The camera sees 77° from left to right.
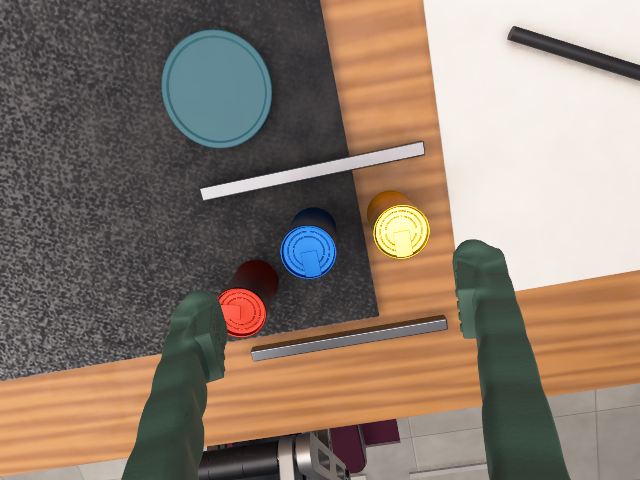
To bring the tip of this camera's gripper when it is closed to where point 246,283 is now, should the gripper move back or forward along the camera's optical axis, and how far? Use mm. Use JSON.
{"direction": "forward", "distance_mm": 194}

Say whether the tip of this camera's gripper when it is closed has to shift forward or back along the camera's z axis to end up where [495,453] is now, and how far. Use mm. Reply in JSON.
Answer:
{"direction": "back", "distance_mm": 102}

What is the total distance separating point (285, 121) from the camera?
0.390 metres

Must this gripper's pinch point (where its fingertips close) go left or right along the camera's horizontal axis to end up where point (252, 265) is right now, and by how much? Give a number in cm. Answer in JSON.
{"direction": "left", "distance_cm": 7.6}

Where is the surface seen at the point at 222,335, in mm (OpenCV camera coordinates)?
(-39, 38, 162)

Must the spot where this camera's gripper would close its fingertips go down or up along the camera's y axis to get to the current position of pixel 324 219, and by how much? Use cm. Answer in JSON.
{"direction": "up", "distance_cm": 4.1}

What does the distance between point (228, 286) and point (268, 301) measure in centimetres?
3.9

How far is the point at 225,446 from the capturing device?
2.618 feet

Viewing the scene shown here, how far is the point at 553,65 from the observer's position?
37.1cm

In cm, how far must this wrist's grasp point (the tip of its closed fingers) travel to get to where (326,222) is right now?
20.1

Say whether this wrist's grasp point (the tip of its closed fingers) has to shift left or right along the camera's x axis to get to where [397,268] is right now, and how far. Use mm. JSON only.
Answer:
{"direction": "right", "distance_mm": 76}

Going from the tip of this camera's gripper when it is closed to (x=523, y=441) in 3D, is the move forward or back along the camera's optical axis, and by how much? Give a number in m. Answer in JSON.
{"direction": "back", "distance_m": 0.102}

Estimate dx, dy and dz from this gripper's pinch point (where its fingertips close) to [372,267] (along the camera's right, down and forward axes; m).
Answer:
(0.050, 0.008, 0.262)

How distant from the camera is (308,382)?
476 mm

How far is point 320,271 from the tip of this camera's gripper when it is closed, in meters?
0.175

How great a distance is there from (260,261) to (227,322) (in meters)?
0.082

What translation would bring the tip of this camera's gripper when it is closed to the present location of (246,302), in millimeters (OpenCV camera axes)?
(-72, 34, 188)

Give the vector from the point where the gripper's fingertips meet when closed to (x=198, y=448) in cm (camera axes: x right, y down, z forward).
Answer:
(-3.7, 3.0, -7.2)

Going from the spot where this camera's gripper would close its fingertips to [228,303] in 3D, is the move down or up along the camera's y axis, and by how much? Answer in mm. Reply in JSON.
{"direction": "down", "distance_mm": 35}
